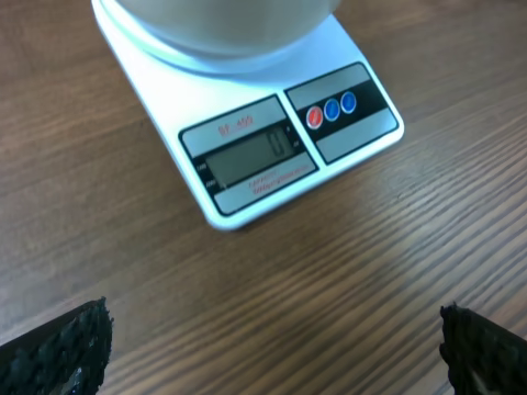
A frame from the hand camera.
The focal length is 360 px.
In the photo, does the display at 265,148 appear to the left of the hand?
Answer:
yes
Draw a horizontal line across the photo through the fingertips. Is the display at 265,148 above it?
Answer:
yes
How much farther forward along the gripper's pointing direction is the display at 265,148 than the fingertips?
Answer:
5.3 inches
